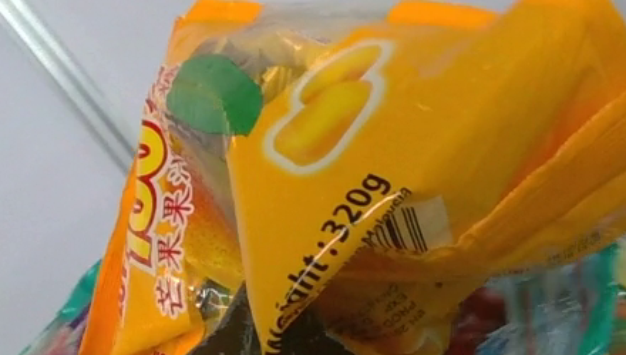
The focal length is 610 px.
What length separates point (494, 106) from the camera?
10.8cm

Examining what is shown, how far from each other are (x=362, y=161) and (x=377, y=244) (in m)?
0.01

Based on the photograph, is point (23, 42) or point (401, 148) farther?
point (23, 42)

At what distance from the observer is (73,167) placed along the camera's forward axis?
64.4 centimetres

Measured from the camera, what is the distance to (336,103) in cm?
11.6

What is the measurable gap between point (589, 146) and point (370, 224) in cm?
4.6

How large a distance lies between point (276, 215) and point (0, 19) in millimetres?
632

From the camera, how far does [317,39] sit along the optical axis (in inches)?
5.19

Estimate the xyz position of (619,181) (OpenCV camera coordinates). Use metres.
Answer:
(0.060, 0.001, 0.123)

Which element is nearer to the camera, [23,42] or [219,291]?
[219,291]

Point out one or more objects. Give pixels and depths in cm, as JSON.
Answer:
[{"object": "orange snack packet", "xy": [407, 184], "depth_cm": 10.4}]

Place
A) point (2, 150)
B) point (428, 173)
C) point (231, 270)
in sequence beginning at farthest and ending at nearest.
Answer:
point (2, 150) → point (231, 270) → point (428, 173)

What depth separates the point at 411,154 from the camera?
10.6 cm

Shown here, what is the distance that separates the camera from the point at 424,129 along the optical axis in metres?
0.11

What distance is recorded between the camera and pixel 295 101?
4.72 inches

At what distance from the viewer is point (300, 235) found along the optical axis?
0.10 metres

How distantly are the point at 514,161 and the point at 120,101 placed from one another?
57.0cm

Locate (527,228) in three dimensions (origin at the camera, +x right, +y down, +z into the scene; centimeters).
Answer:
(4.0, 1.0, 11.8)
